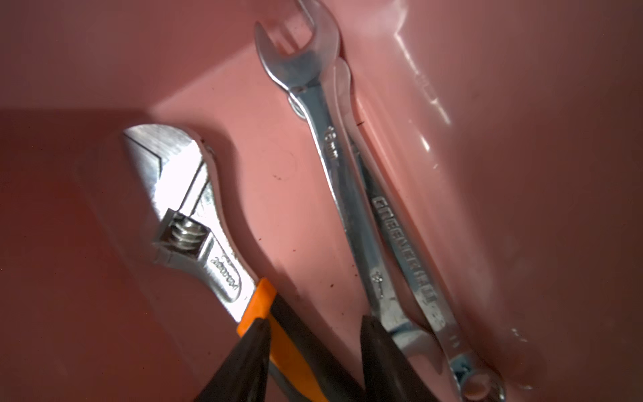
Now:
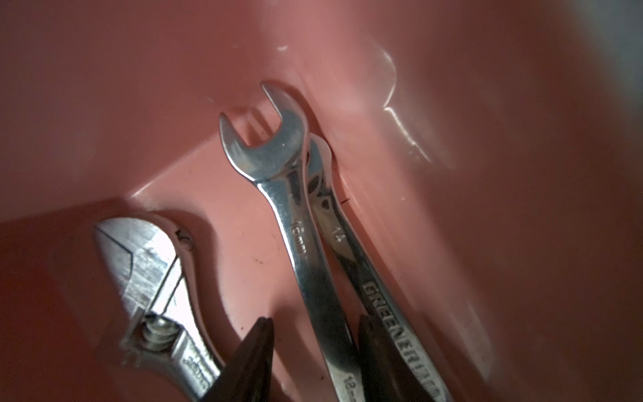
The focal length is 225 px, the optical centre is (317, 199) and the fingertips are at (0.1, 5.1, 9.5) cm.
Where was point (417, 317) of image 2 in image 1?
[420, 235]
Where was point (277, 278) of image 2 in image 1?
[294, 194]
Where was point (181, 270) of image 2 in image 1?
[207, 175]
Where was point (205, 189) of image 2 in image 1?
[227, 107]
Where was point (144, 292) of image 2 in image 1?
[173, 195]
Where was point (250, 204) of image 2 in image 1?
[270, 123]
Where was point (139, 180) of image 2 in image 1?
[164, 93]
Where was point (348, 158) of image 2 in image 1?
[364, 81]
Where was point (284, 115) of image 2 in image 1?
[317, 24]
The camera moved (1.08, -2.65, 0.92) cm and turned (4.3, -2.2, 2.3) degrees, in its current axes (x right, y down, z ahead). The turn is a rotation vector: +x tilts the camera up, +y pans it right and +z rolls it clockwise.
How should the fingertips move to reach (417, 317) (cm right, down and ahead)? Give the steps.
Match in image 1: (420, 235)
Lens distortion: small
Corrected for the turn = (420, 235) rotated by (-4.3, 2.2, -2.3) degrees = (434, 249)
Disparity in y = 249 - 317 = -68 px
Pixels from centre = 249 - 199 = 50 px
Depth = (focal length * move down - pixels from centre * move ahead) / disparity = (225 * (-2.65) - 50 * 0.92) / (-68) = (-596.25 - 46) / (-68) = -642.25 / (-68) = 9.4 cm
Right of the camera: about 4.2 cm
Down from the camera: about 4.6 cm
Offset = (right, down, depth) - fingertips = (4.2, 4.6, 9.4) - (0.1, 5.1, 9.5) = (4.1, -0.5, -0.1) cm
Between the fingers? maybe
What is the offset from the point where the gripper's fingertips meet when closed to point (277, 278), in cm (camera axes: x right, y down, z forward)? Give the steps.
Match in image 1: (294, 194)
Lens distortion: small, but non-square pixels can throw off triangulation
Depth by eye: about 10.0 cm
Right of the camera: about -1.8 cm
Down from the camera: about 3.3 cm
Offset = (right, down, depth) - fingertips = (-1.8, 3.3, 10.0) - (0.1, 5.1, 9.5) = (-1.9, -1.8, 0.5) cm
Between the fingers? maybe
